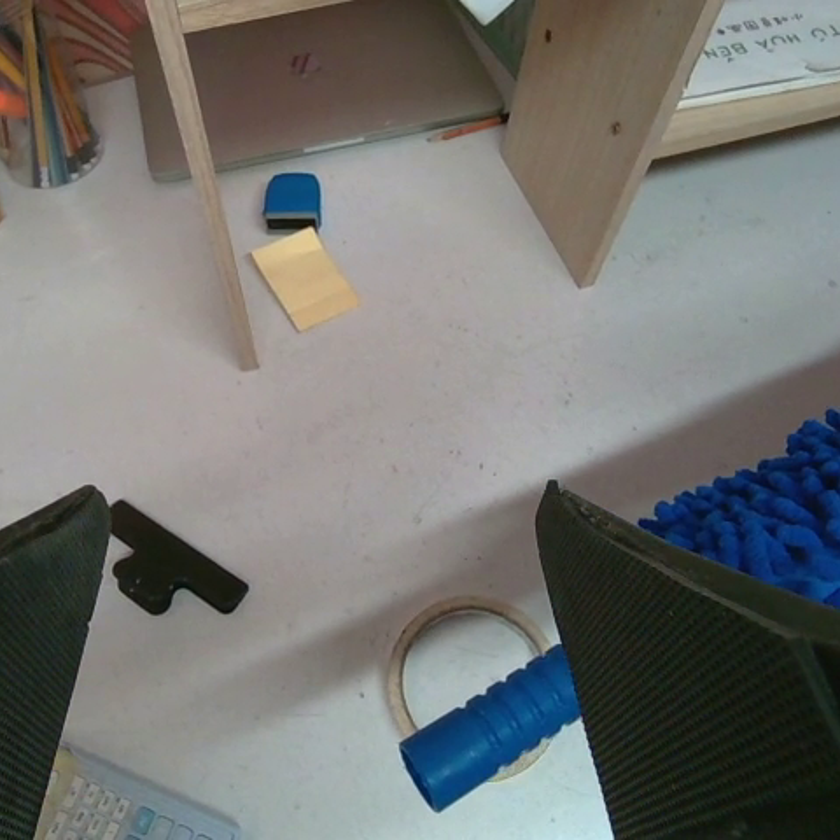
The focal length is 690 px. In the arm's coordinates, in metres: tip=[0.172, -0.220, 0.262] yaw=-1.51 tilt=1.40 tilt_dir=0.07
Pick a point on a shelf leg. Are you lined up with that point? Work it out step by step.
Shelf leg: at (182, 77)
Where the gripper would land if it went straight down: (337, 688)
Error right in the picture ≈ -0.057 m
Error up in the picture ≈ 0.194 m
Picture right, in the arm's axes = (cos(yaw), sin(yaw)) = (cos(-1.51), sin(-1.51)) = (0.061, -0.998)
Picture up, in the arm's axes = (-sin(yaw), cos(yaw)) = (0.998, 0.061)
Move = error right × picture right + error up × picture up = -0.057 × (0.061, -0.998) + 0.194 × (0.998, 0.061) = (0.190, 0.069) m
Target = tip + move = (0.172, -0.220) + (0.190, 0.069) = (0.362, -0.151) m
Length of the move = √(0.190² + 0.069²) = 0.202 m
Lined up (within 0.02 m)? 0.202 ≥ 0.02, so no
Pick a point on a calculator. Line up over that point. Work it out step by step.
Calculator: at (97, 800)
Where the gripper would land if it went straight down: (337, 688)
Error right in the picture ≈ -0.120 m
Error up in the picture ≈ -0.055 m
Picture right, in the arm's axes = (cos(yaw), sin(yaw)) = (cos(-1.51), sin(-1.51)) = (0.061, -0.998)
Picture up, in the arm's axes = (-sin(yaw), cos(yaw)) = (0.998, 0.061)
Move = error right × picture right + error up × picture up = -0.120 × (0.061, -0.998) + (-0.055) × (0.998, 0.061) = (-0.062, 0.116) m
Target = tip + move = (0.172, -0.220) + (-0.062, 0.116) = (0.110, -0.104) m
Length of the move = √((-0.062)² + 0.116²) = 0.132 m
Lined up before moving (within 0.02 m)? 0.132 ≥ 0.02, so no
